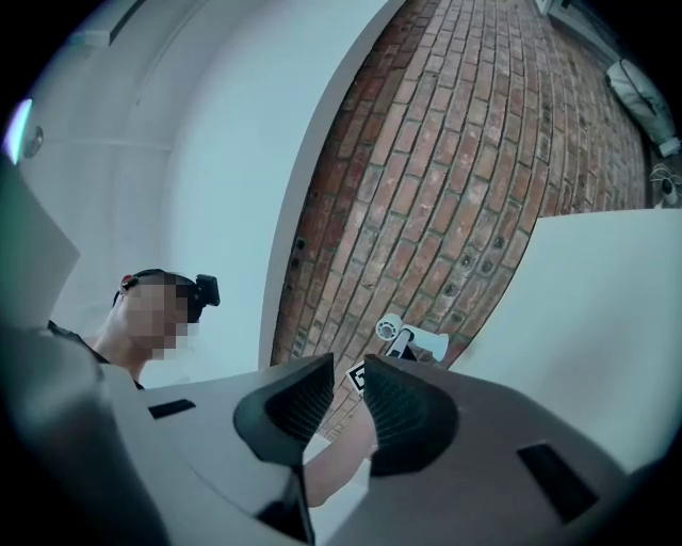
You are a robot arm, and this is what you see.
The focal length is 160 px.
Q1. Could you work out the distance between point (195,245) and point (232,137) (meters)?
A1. 0.562 m

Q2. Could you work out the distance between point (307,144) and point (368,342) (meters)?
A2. 0.644 m

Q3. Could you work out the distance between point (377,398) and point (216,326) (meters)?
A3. 0.972 m

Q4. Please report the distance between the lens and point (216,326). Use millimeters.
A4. 719 mm

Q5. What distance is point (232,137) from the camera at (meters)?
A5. 0.437 m

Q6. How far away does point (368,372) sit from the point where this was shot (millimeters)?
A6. 96 mm

